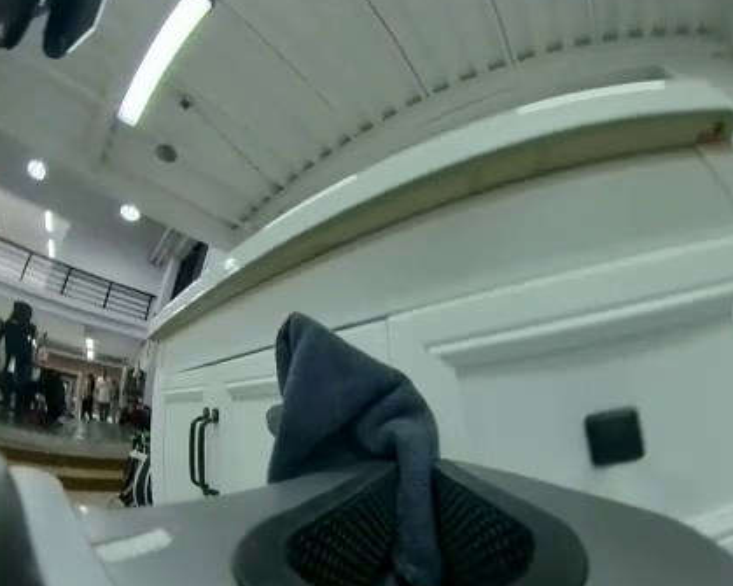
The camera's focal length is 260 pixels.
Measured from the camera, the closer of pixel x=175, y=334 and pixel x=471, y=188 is pixel x=471, y=188.
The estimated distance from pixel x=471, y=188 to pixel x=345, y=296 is 0.145 m.
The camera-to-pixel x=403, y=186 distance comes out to 0.213 m.
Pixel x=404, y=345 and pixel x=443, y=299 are 0.044 m apart.
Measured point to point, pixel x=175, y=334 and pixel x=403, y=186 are 0.537 m apart.
